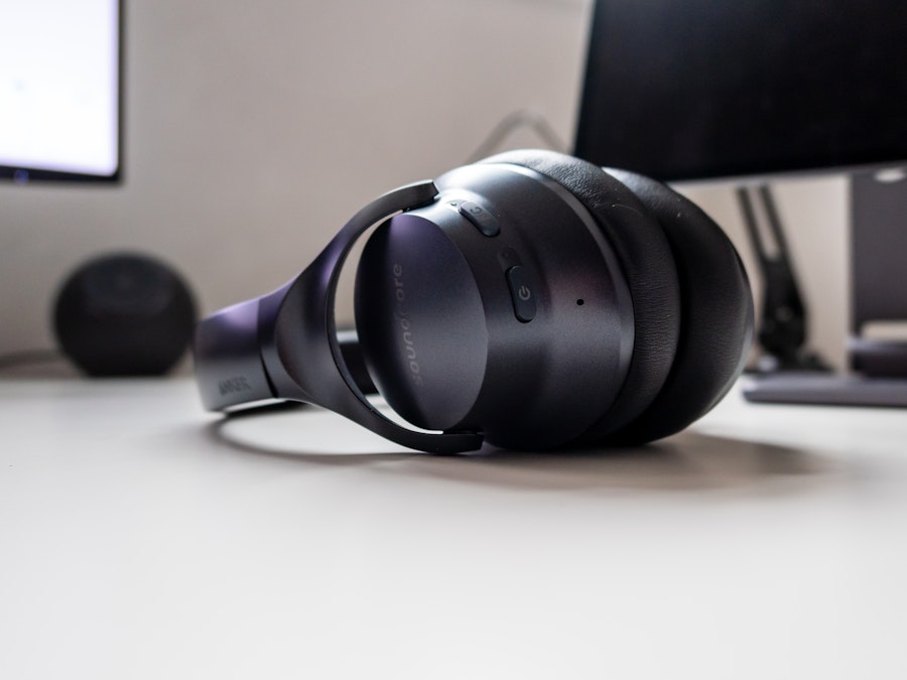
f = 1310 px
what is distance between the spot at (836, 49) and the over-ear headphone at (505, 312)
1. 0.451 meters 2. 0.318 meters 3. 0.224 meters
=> 2
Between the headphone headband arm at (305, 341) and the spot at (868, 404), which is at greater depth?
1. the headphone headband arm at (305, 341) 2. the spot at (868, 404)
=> 2
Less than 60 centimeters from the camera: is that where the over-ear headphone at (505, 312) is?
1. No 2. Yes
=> 2
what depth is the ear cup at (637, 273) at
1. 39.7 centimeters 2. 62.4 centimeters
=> 1
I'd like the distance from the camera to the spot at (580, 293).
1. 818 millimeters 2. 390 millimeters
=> 2
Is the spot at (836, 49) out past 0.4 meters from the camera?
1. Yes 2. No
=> 1
